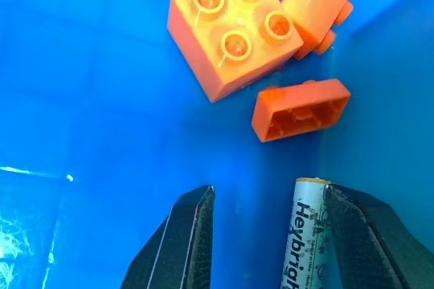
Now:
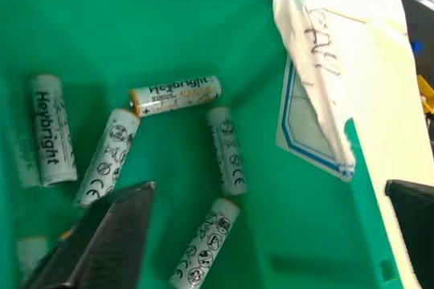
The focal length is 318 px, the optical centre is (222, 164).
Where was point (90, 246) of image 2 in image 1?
on the gripper
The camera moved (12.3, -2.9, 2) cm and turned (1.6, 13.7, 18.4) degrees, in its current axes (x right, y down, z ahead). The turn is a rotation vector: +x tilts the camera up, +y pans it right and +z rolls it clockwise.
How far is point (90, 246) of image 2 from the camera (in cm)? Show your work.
In image 1: it moves with the camera, so can't triangulate
Estimated depth ≈ 6.1 cm
